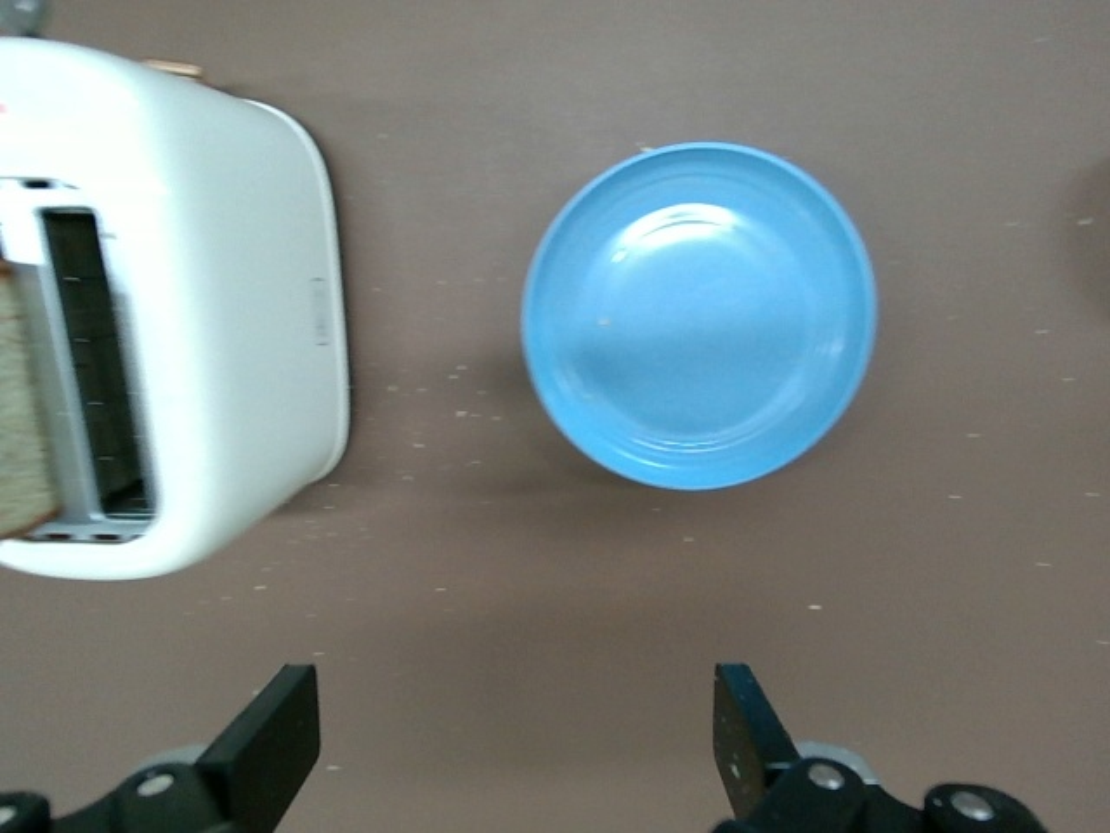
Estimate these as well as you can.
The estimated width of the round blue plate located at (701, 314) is 7.8 inches.
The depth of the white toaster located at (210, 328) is 10.9 inches.
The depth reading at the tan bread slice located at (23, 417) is 10.8 inches.
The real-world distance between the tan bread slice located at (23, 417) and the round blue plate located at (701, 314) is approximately 13.2 inches.
